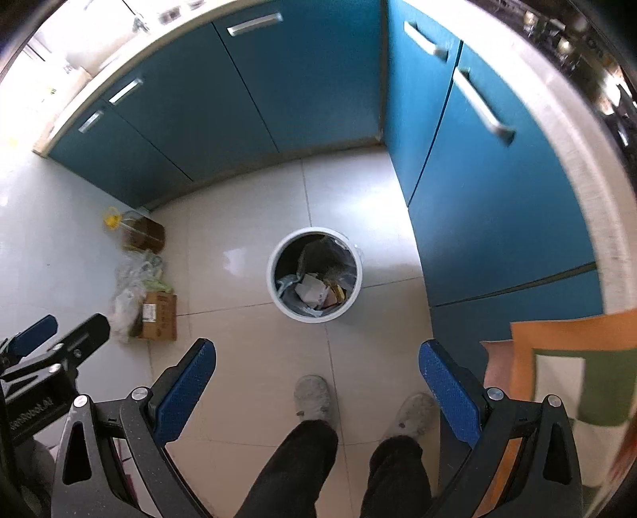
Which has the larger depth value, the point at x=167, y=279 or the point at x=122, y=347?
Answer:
the point at x=167, y=279
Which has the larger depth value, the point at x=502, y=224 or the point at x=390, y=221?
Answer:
the point at x=390, y=221
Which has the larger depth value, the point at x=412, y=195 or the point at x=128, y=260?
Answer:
the point at x=128, y=260
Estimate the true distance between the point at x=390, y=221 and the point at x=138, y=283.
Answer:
approximately 1036 mm
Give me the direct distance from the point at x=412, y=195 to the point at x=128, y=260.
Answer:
approximately 1173 mm
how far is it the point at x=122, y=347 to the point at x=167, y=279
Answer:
approximately 396 mm
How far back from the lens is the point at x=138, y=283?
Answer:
approximately 818 mm
